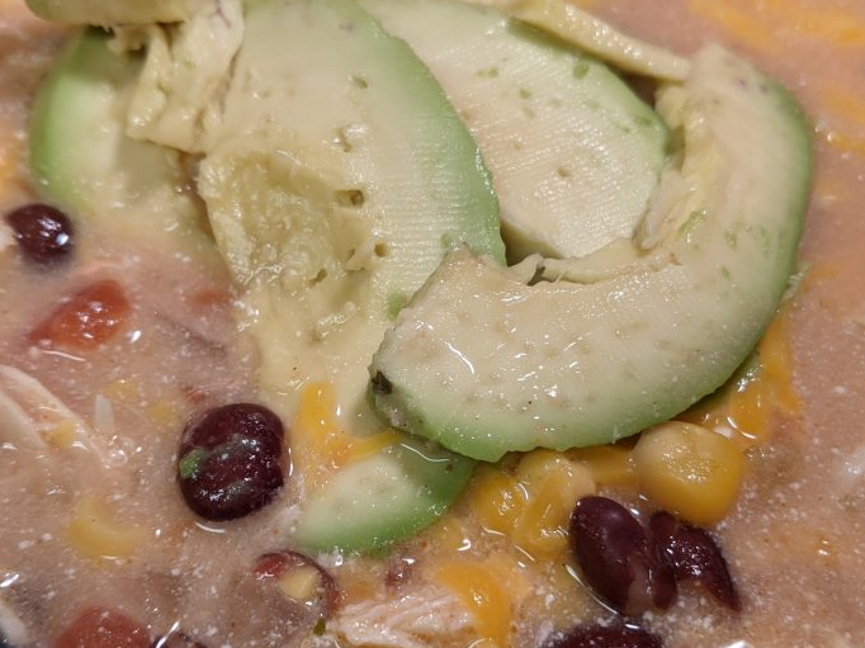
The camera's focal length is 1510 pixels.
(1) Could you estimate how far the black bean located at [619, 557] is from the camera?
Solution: ~14 cm
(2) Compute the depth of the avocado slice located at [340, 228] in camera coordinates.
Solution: ~15 cm
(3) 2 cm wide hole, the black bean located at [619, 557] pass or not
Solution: yep
